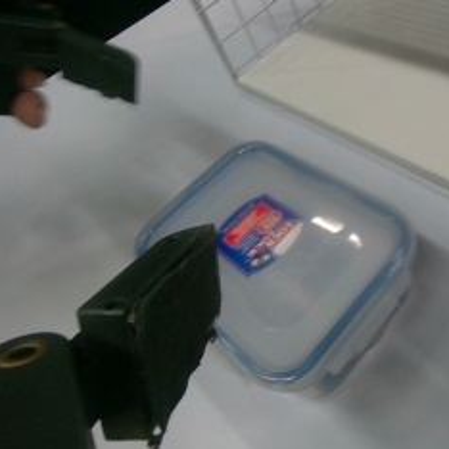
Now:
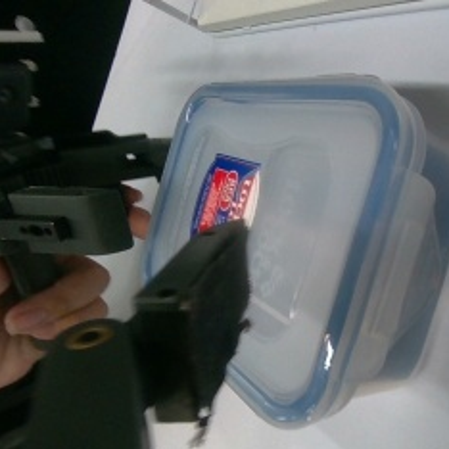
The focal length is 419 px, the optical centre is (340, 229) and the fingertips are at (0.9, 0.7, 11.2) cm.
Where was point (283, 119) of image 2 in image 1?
[330, 202]
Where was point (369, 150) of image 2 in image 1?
[386, 249]
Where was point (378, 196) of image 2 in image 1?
[383, 277]
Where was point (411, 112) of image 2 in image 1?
[416, 242]
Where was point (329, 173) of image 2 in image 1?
[355, 249]
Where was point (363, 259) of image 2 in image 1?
[362, 307]
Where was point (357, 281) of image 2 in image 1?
[354, 317]
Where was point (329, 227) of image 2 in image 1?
[343, 280]
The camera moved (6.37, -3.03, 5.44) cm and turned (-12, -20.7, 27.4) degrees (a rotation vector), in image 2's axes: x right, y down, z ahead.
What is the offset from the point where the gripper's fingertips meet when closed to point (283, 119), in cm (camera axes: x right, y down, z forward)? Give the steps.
Match in image 1: (330, 202)
Lens distortion: small
With the camera's turn undone = (330, 202) rotated by (12, 20.7, -27.4) degrees = (449, 80)
Shift in x = 449 - 283 = 166 px
Pixels from centre = 449 - 340 = 109 px
Depth = (focal length · move right - pixels from centre · move ahead) / shift = (419 · 6.37 - 109 · 5.44) / 166 = (2669.03 - 592.96) / 166 = 2076.07 / 166 = 12.5 cm
Right of the camera = (x - centre x) · depth / focal length = (283 - 340) · 12.5 / 419 = -1.7 cm
Down from the camera = (y - centre y) · depth / focal length = (119 - 229) · 12.5 / 419 = -3.3 cm
From the fingertips = (right, down, depth) - fingertips = (-1.7, -3.3, 12.5) - (0.9, 0.7, 11.2) = (-2.6, -4.0, 1.3) cm
If I closed now, would that point be between the fingertips? no
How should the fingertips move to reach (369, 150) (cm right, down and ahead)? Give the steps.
Match in image 1: (386, 249)
Lens distortion: small
With the camera's turn undone = (386, 249) rotated by (12, 20.7, -27.4) degrees = (532, 94)
Shift in x = 532 - 369 = 163 px
Pixels from centre = 532 - 340 = 192 px
Depth = (focal length · move right - pixels from centre · move ahead) / shift = (419 · 6.37 - 192 · 5.44) / 163 = (2669.03 - 1044.48) / 163 = 1624.55 / 163 = 10.0 cm
Right of the camera = (x - centre x) · depth / focal length = (369 - 340) · 10.0 / 419 = 0.7 cm
Down from the camera = (y - centre y) · depth / focal length = (150 - 229) · 10.0 / 419 = -1.9 cm
From the fingertips = (right, down, depth) - fingertips = (0.7, -1.9, 10.0) - (0.9, 0.7, 11.2) = (-0.2, -2.6, -1.2) cm
If I closed now, would that point be between the fingertips? no
